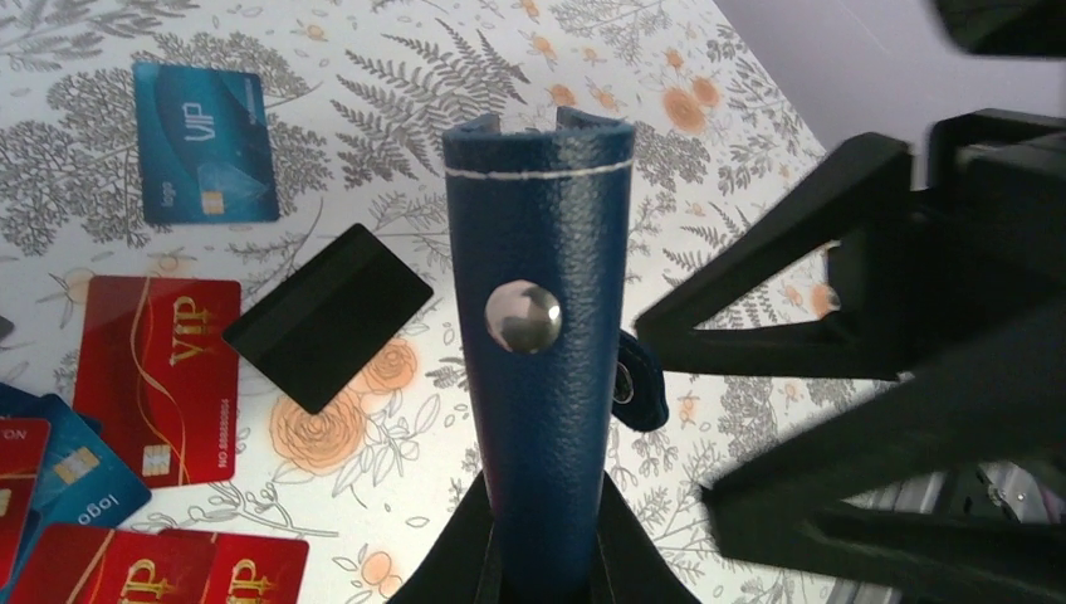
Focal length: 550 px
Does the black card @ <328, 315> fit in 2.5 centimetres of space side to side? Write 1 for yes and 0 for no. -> 0
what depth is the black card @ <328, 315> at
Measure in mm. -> About 254 millimetres
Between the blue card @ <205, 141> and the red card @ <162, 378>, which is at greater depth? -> The blue card
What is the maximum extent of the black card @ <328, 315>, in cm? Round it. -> About 8 centimetres
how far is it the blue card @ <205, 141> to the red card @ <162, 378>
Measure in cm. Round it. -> About 11 centimetres
